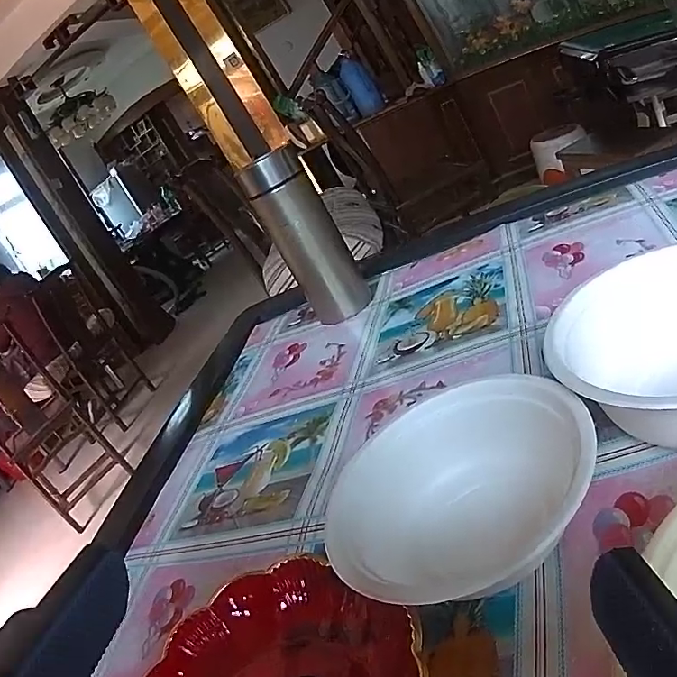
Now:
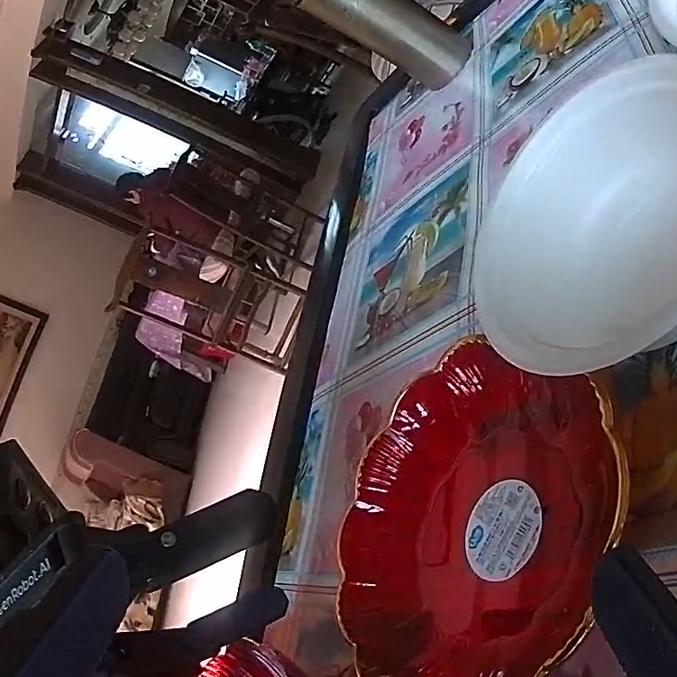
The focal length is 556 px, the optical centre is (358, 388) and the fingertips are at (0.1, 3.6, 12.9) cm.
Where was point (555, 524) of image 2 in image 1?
out of view
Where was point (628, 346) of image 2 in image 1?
[440, 594]
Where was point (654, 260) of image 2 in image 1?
[478, 533]
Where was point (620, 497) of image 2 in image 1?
out of view
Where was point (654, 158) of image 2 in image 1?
[500, 454]
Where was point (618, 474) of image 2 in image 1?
out of view
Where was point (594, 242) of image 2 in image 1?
[430, 506]
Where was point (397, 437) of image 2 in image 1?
[214, 617]
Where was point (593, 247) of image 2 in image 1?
[429, 510]
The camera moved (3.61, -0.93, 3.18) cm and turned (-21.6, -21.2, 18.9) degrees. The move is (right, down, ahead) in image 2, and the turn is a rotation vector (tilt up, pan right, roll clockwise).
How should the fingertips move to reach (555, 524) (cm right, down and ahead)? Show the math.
Same point in image 1: out of view, so can't triangulate
Estimated depth ≈ 18.8 cm
Right of the camera ≈ 7.1 cm
Down from the camera ≈ 4.9 cm
Offset = (right, down, depth) − fingertips = (7.1, 4.9, 18.8) − (0.1, 3.6, 12.9) = (7.0, 1.3, 5.9) cm
Between the fingers? no
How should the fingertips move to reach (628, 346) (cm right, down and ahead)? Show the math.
Same point in image 1: (440, 594)
Lens distortion: too large to triangulate
Estimated depth ≈ 14.1 cm
Right of the camera ≈ 7.5 cm
Down from the camera ≈ -1.2 cm
Offset = (right, down, depth) − fingertips = (7.5, -1.2, 14.1) − (0.1, 3.6, 12.9) = (7.4, -4.8, 1.2) cm
Between the fingers? no
